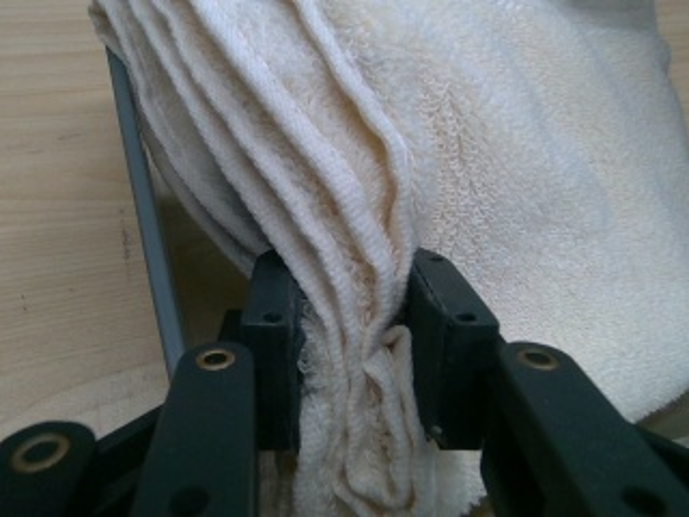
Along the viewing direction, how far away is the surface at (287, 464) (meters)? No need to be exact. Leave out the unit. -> 0.09
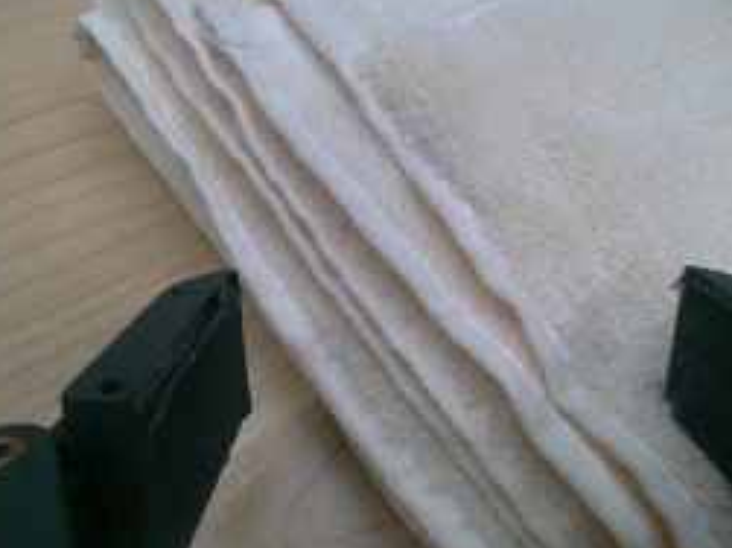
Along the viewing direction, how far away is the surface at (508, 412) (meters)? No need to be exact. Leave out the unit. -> 0.10
